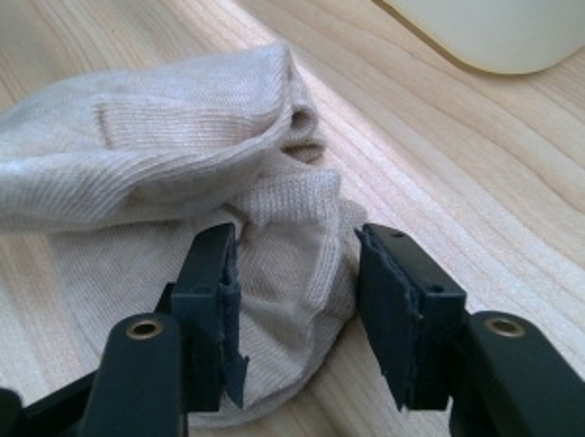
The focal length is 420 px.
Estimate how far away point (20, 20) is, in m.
0.164
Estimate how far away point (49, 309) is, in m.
0.114
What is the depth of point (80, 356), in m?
0.103
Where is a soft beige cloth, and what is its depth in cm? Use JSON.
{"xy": [133, 158], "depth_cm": 7.6}
